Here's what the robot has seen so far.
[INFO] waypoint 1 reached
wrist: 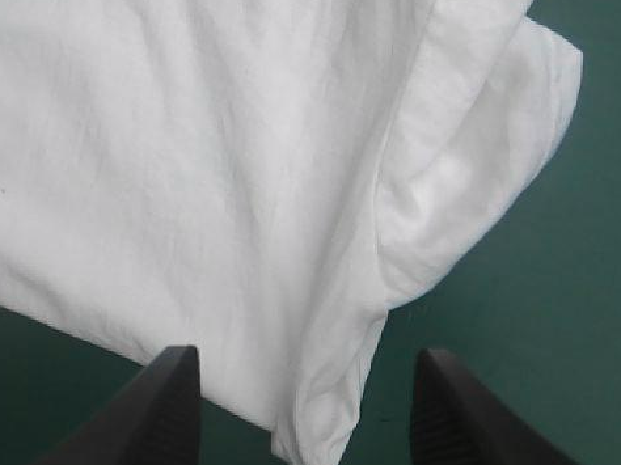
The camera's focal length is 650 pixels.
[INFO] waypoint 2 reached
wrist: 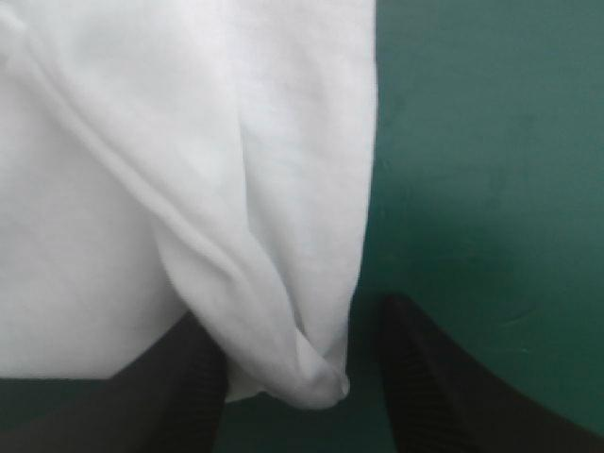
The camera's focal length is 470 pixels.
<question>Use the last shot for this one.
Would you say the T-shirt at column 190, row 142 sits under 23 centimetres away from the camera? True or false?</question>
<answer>True.</answer>
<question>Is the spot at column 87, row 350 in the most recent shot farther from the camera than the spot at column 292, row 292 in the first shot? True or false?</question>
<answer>False.</answer>
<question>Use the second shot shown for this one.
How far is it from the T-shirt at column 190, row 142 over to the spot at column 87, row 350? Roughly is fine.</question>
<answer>6 centimetres.</answer>
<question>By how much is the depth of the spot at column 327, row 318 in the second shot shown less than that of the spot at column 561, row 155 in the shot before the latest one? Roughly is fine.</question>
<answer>17 centimetres.</answer>
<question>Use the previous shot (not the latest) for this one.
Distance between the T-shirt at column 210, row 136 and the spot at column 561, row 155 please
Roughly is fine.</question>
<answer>15 centimetres.</answer>
